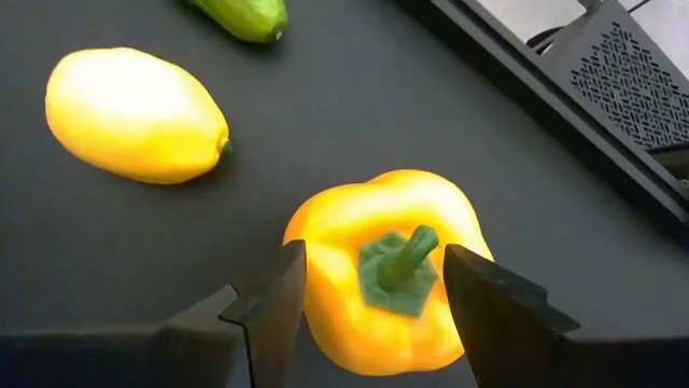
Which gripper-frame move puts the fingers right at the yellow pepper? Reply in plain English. 0 mm to the left, 4 mm up and 13 mm forward in the gripper frame.
